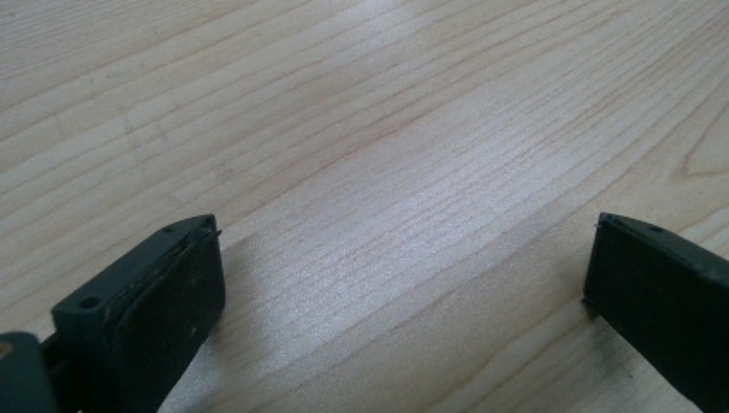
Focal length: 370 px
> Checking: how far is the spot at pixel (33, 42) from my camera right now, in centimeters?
13.1 cm
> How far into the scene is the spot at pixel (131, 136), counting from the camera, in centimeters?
11.6 cm
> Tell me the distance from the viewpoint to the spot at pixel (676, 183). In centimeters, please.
10.7 cm
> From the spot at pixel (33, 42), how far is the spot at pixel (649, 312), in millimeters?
197 mm
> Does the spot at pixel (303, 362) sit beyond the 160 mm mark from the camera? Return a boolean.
false
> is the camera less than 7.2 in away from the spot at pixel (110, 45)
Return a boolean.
true
